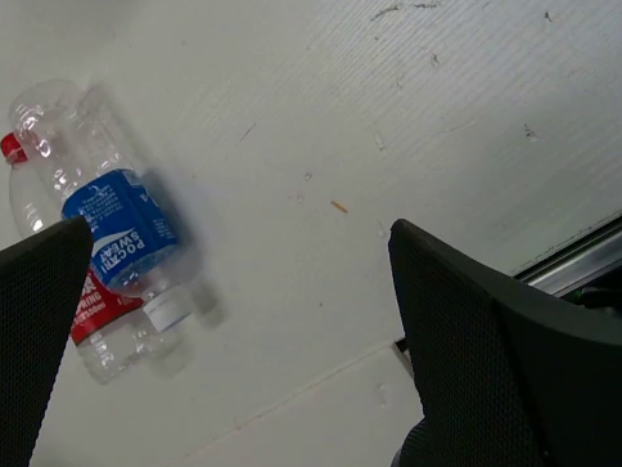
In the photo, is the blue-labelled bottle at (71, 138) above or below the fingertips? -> Above
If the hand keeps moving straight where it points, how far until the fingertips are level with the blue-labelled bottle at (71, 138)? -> Approximately 22.1 cm
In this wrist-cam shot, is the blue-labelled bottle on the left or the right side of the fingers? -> Left
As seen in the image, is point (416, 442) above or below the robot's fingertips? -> Below
